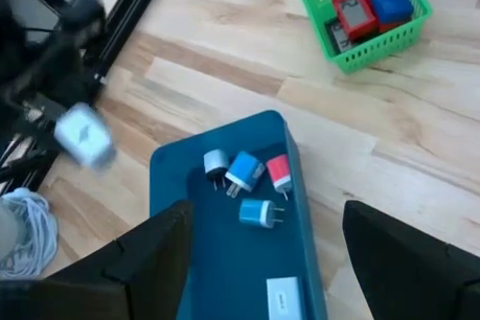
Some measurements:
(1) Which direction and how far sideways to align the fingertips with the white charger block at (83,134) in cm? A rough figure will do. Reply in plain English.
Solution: Approximately 13 cm left.
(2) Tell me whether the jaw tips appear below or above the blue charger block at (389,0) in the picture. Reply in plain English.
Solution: The jaw tips appear below the blue charger block at (389,0) in the picture.
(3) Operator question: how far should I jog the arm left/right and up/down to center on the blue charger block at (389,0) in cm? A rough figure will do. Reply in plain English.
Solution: 16 cm right and 9 cm up should do it.
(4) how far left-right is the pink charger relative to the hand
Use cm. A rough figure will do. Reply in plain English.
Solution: That's 4 cm right.
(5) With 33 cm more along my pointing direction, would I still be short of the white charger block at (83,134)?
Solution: No.
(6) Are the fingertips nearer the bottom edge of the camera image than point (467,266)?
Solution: No.
